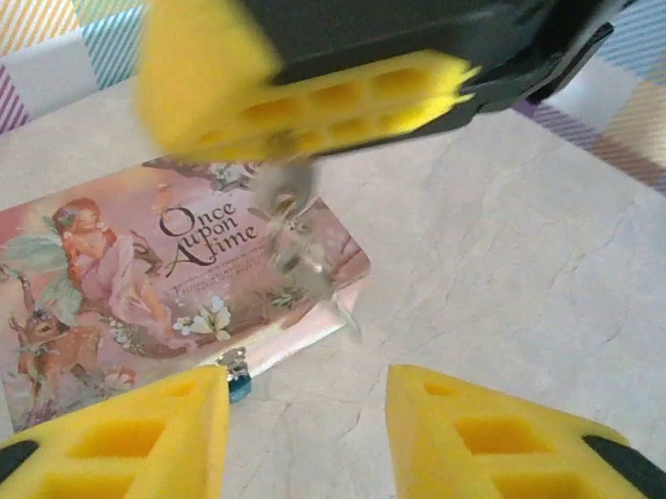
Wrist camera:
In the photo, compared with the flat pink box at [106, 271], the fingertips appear lower.
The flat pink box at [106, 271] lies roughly 27 cm from the fingertips.
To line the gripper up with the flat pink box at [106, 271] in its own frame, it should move 14 cm left and 11 cm down.
